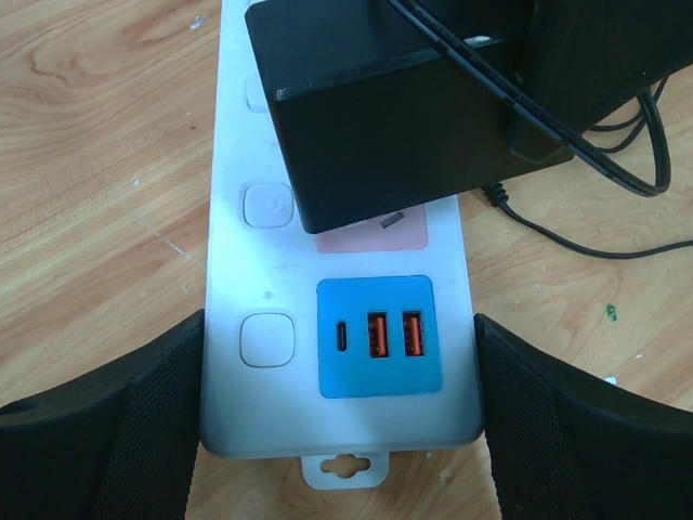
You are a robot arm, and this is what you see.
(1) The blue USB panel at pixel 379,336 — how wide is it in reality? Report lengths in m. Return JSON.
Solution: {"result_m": 0.034}
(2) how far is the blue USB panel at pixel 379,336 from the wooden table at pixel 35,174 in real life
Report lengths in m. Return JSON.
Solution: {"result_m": 0.149}
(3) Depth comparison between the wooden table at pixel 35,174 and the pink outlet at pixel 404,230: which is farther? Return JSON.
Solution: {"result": "wooden table"}
